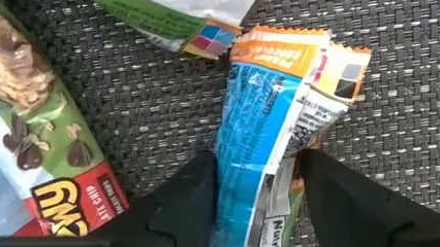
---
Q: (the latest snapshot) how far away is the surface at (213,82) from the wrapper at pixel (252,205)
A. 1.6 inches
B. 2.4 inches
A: A. 1.6 inches
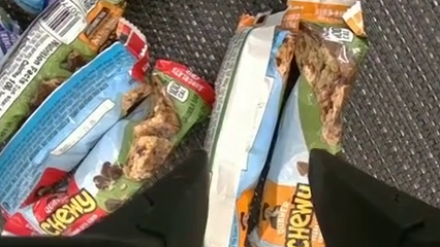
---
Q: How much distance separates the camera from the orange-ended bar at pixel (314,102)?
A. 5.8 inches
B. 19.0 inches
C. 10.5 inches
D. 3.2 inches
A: A. 5.8 inches
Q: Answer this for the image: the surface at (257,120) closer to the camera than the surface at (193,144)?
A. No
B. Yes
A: B. Yes
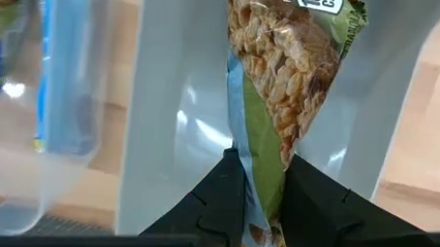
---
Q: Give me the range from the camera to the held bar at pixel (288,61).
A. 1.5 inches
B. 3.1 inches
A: B. 3.1 inches
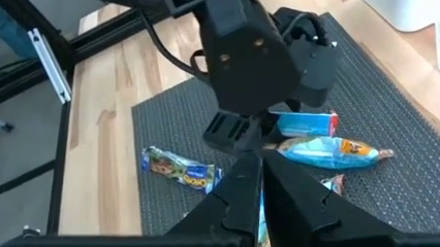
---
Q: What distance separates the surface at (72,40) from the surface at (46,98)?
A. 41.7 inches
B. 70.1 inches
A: B. 70.1 inches
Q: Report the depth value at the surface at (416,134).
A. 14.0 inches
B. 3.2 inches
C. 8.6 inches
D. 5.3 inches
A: A. 14.0 inches
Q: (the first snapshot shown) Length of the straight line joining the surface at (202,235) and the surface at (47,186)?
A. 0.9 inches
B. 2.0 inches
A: B. 2.0 inches
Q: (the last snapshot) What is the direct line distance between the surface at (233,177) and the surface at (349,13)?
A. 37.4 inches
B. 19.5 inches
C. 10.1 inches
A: B. 19.5 inches
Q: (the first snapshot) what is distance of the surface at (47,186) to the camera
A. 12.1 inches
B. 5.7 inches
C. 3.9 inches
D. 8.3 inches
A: C. 3.9 inches
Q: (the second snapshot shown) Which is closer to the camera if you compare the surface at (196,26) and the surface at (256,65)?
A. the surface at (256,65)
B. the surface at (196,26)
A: A. the surface at (256,65)
